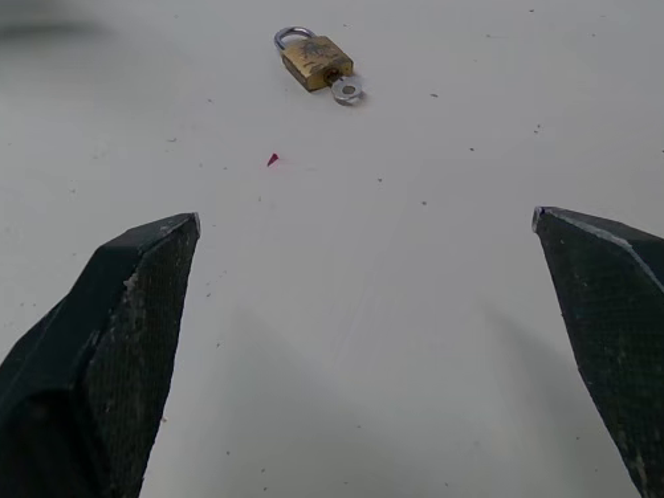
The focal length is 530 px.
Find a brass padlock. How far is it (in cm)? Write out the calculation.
Position in the image: (314, 60)
Endpoints: (300, 83), (337, 46)
Size in pixels = sqrt((337 - 300)^2 + (83 - 46)^2) = 52 px
True size: about 2.2 cm
Depth = focal length * true size / size in pixels = 530 * 2.2 / 52 = 22.4 cm
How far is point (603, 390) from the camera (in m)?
0.08
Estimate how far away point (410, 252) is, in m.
0.16
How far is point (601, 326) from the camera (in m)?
0.08
